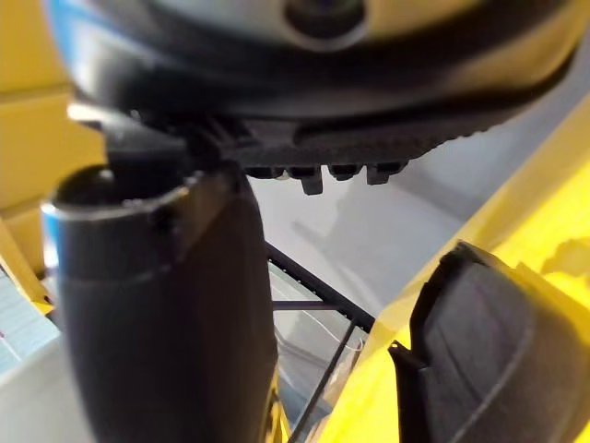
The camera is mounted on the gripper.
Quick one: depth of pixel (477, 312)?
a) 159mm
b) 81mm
a

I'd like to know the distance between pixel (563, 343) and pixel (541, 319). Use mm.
11mm

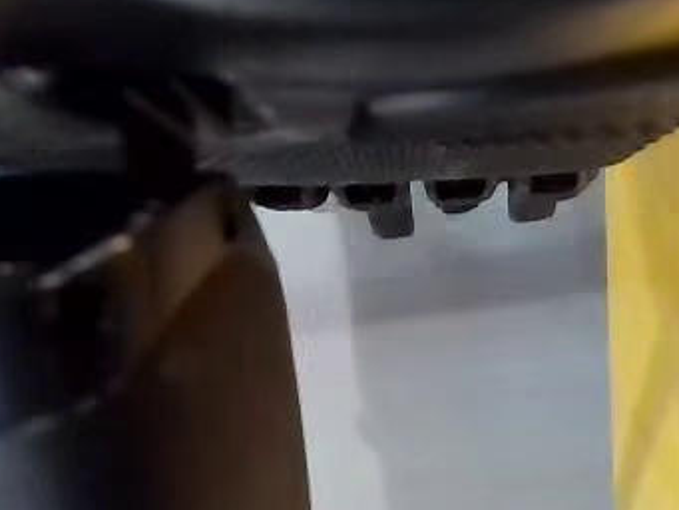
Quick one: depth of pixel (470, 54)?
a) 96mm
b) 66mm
b

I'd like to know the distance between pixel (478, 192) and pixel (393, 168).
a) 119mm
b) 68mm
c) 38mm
c

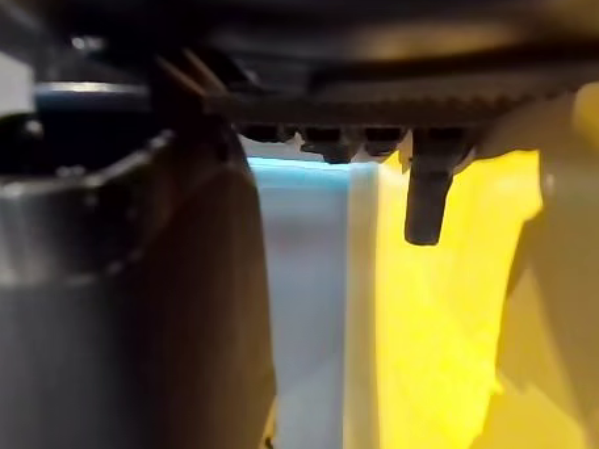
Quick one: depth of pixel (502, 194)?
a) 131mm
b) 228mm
a

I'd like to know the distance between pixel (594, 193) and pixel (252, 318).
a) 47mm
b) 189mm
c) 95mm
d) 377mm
c

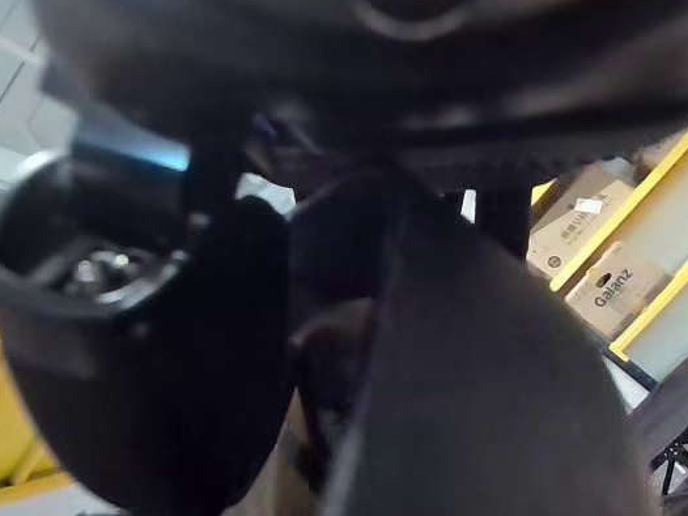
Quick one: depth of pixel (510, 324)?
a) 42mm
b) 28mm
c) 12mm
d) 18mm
a

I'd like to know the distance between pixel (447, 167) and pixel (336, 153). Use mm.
19mm

